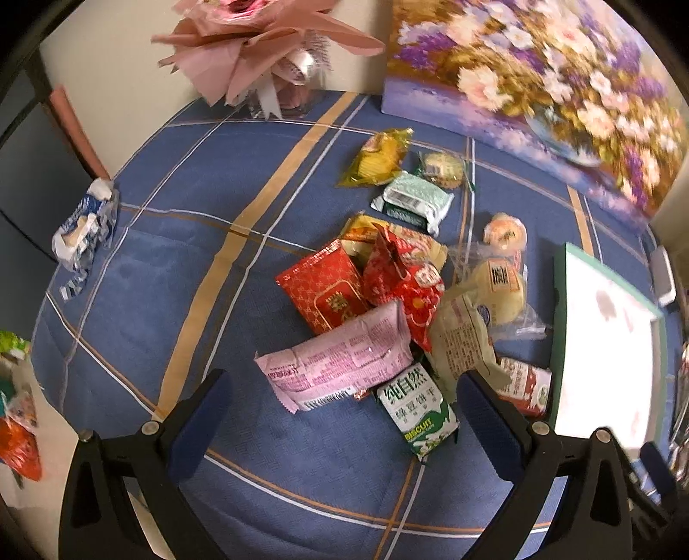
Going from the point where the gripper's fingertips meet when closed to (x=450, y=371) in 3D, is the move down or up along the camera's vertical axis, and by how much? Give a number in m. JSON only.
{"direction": "down", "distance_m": 0.021}

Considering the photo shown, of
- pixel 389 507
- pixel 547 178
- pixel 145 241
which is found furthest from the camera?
pixel 547 178

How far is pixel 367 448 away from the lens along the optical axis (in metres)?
0.181

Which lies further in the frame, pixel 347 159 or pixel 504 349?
pixel 347 159

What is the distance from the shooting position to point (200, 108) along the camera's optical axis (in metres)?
0.416

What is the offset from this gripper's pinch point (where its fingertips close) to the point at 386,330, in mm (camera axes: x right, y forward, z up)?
(26, 25, 14)

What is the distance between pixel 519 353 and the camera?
0.206m

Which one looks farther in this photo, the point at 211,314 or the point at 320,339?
the point at 211,314

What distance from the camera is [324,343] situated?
16.1 cm

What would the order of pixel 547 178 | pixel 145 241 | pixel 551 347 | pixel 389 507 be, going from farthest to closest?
pixel 547 178 > pixel 145 241 > pixel 551 347 > pixel 389 507

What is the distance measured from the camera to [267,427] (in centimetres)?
18.8

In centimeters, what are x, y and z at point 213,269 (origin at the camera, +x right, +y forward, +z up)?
(-13.2, 24.6, 2.7)

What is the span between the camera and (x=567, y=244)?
8.55 inches

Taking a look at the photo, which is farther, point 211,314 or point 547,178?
point 547,178

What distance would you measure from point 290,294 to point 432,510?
218 mm

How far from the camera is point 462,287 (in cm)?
18.8

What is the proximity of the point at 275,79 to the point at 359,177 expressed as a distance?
0.203 meters

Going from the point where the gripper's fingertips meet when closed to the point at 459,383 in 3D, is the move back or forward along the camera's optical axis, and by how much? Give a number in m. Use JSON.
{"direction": "back", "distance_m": 0.028}

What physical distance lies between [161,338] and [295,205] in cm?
20.1

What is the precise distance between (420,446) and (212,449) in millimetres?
169

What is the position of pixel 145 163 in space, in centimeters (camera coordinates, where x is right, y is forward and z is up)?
(-36.8, 34.4, 24.6)

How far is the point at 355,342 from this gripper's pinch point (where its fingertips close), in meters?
0.027

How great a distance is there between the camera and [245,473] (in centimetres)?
17.1

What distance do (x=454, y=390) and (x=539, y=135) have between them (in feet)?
1.326

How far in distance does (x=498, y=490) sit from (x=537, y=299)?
195 mm

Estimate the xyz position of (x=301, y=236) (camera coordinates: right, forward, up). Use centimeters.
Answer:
(-4.2, 25.8, 5.9)

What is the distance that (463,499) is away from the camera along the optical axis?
156mm
